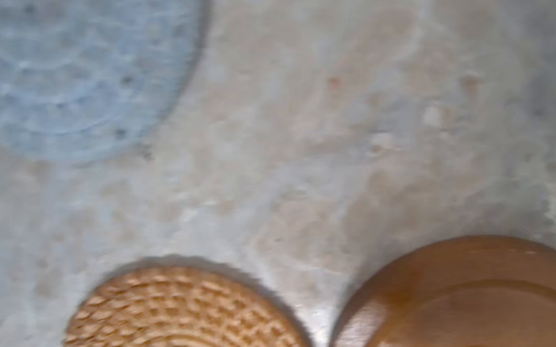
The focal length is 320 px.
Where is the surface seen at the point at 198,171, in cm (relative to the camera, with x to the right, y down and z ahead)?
(-2.5, 0.1, 11.5)

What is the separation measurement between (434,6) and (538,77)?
0.035m

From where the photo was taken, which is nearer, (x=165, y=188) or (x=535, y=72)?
(x=535, y=72)

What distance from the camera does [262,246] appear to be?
0.114 meters

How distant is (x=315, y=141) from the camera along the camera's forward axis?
0.102 metres

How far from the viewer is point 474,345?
93 mm

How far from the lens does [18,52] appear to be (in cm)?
12.2

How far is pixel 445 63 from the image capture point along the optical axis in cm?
9.0

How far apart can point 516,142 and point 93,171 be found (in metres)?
0.138

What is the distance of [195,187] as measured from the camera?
4.59 inches

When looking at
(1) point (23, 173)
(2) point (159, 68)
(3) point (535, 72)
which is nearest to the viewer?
(3) point (535, 72)

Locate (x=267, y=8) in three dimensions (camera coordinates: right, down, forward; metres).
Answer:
(-0.002, -0.041, 0.100)

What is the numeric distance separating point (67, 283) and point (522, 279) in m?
0.163

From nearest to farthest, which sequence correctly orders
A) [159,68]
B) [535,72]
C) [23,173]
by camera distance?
1. [535,72]
2. [159,68]
3. [23,173]

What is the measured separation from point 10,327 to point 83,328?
39mm

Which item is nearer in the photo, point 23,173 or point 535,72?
point 535,72

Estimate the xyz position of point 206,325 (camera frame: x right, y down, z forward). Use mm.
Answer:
(-26, 53, 118)

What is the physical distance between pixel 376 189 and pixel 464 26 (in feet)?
0.157

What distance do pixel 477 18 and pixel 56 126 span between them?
0.436ft

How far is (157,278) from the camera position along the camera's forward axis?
121 millimetres

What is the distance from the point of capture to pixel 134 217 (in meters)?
0.124

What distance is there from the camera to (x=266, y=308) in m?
0.114

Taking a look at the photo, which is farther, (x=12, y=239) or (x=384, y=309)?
(x=12, y=239)
